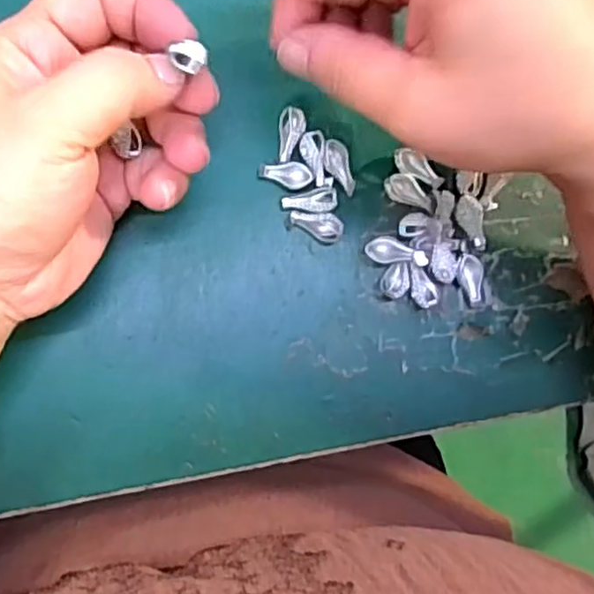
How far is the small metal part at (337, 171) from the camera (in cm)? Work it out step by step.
Endpoints: (335, 139), (347, 196)
Real span ≈ 2.3 cm
Span in the image = √((347 − 335)² + (196 − 139)²) = 58 px
Focal length ≈ 680 px
Distance from the camera = focal length × real span ÷ span in the image = 680 × 2.3 ÷ 58 = 27.0 cm
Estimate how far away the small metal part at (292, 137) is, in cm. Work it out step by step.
Endpoints: (288, 105), (288, 162)
Real span ≈ 2.2 cm
Span in the image = 162 − 105 = 57 px
Distance from the camera = focal length × real span ÷ span in the image = 680 × 2.2 ÷ 57 = 26.2 cm
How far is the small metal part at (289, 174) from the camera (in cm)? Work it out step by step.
Endpoints: (265, 165), (309, 186)
Real span ≈ 1.9 cm
Span in the image = √((309 − 265)² + (186 − 165)²) = 49 px
Distance from the camera = focal length × real span ÷ span in the image = 680 × 1.9 ÷ 49 = 26.4 cm
